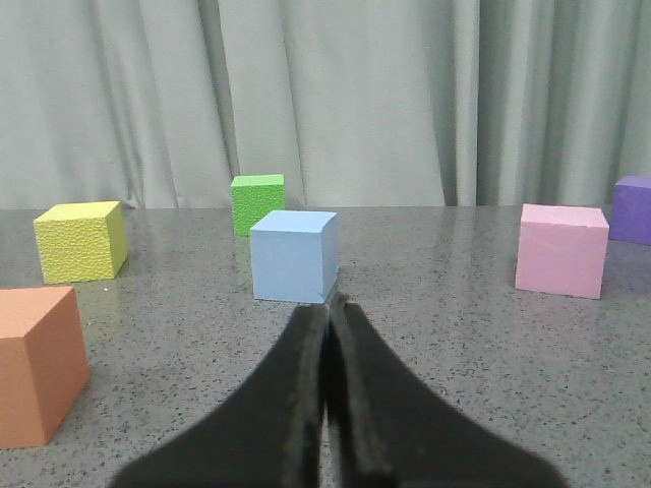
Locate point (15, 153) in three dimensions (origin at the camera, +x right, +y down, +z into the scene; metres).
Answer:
(-0.446, -0.098, 0.722)

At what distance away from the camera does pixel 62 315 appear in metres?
0.278

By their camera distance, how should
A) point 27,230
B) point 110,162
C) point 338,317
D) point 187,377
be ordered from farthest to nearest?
point 110,162
point 27,230
point 187,377
point 338,317

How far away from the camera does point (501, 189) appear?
0.710 m

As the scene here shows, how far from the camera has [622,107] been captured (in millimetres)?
683

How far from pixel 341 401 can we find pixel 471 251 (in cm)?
44.7

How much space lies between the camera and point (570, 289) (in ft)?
1.323

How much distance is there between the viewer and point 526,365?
0.310 m

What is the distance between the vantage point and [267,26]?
0.640 meters

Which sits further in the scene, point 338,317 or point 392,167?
point 392,167

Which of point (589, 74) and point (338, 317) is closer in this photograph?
point (338, 317)

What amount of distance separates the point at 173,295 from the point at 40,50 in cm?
45.6

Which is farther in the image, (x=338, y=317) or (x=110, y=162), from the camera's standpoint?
(x=110, y=162)

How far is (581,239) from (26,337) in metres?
0.375

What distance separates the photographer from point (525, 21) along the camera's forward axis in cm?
64.2

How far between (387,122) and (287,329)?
600mm

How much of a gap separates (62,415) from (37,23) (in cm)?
58.5

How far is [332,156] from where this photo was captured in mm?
704

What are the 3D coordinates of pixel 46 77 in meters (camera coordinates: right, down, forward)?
(-0.381, -0.195, 0.684)

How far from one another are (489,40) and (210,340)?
54.6 cm

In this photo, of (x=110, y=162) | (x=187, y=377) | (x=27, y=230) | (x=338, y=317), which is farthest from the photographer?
(x=110, y=162)

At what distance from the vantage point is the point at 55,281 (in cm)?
45.8

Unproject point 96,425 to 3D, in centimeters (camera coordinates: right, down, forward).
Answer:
(-12.3, 10.9, 26.8)
